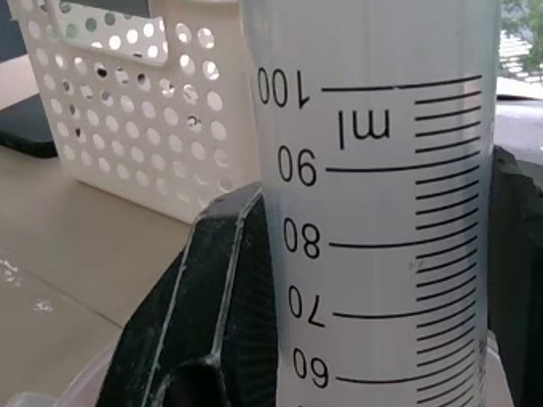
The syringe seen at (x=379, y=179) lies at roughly 7.7 centimetres from the camera.
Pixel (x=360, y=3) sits 7.1 centimetres from the camera.
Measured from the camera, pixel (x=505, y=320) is 7.9 centimetres away.
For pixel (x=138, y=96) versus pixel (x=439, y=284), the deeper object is pixel (x=138, y=96).
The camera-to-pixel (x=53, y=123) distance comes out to 35.7 centimetres.
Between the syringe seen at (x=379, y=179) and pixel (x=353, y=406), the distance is 3.4 centimetres.
